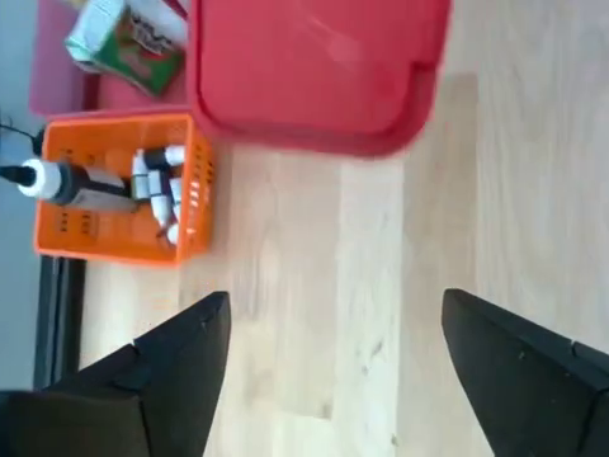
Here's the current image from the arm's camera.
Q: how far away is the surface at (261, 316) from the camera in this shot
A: approx. 323 mm
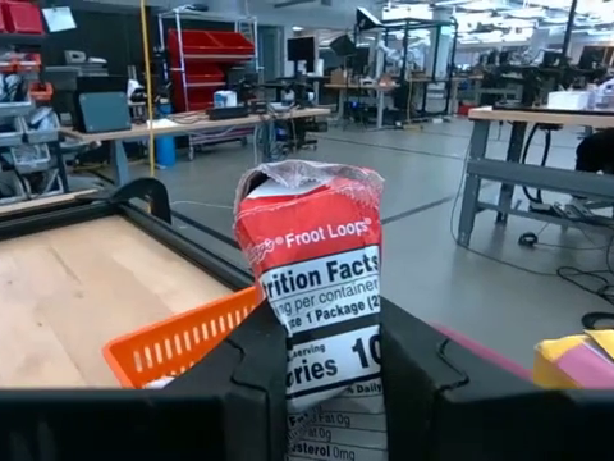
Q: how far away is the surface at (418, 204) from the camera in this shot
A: approx. 3387 mm
